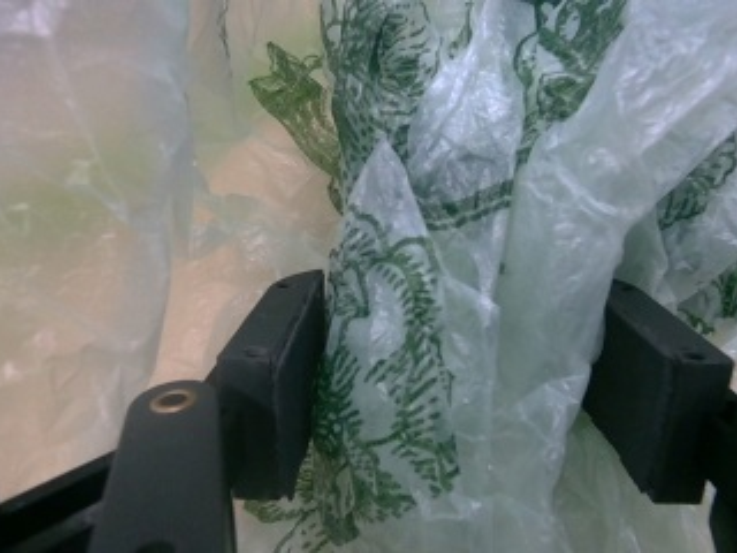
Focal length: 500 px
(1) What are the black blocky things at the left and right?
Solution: The gripper's jaws
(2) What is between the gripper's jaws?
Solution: Crumpled, translucent plastic with a green printed design is between the jaws.
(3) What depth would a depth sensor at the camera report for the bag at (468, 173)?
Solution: 7.8 cm
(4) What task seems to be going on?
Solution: Handling a plastic bag
